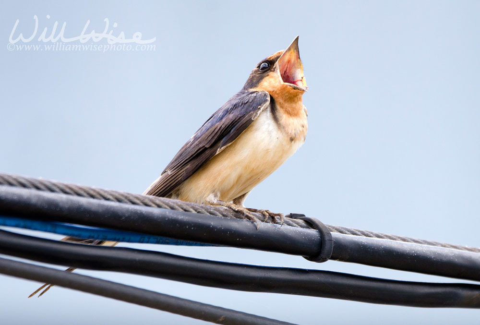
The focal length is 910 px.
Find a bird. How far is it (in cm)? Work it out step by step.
Position in the image: (237, 141)
Edge pixels: (28, 297), (305, 80)
Apparent size = √((305 − 28)² + (297 − 80)²) = 352 px
Actual size ≈ 16.7 cm
Distance = focal length × actual size ÷ apparent size = 910 × 16.7 ÷ 352 = 43.2 cm
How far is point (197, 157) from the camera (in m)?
0.430
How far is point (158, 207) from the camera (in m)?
0.297
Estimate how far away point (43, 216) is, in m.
0.280
